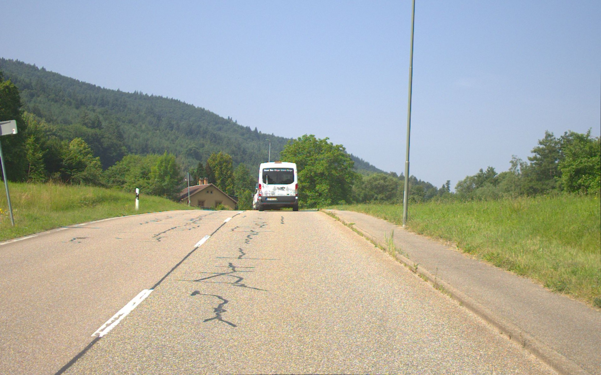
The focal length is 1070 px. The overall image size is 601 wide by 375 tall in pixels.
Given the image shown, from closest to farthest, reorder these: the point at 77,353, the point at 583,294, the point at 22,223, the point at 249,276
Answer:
the point at 77,353 → the point at 583,294 → the point at 249,276 → the point at 22,223

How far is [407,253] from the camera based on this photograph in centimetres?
1954

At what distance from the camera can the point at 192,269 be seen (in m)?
16.7

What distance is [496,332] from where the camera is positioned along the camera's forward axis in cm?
1038

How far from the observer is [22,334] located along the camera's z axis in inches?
386

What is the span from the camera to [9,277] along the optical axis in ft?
49.3

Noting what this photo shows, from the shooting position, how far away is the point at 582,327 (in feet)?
34.1

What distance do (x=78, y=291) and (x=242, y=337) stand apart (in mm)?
4185

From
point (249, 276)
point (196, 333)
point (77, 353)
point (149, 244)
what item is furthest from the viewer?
point (149, 244)

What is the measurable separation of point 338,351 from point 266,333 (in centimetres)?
120

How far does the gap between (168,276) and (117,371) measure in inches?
292

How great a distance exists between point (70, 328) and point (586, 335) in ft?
15.9

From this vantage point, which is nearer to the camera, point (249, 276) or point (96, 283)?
point (96, 283)

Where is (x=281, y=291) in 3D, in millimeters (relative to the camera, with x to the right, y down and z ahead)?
(-221, 1374, 13721)

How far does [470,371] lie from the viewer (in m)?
8.34

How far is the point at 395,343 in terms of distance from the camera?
9.75 m

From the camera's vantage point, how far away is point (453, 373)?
8222 mm

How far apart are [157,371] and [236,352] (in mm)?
1047

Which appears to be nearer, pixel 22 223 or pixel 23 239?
pixel 23 239

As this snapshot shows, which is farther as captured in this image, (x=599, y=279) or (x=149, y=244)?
(x=149, y=244)

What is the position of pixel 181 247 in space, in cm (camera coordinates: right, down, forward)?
(-231, 126, 2119)

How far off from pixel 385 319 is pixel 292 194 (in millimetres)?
41545

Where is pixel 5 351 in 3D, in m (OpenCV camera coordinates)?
(-2.45, 1.40, 8.98)
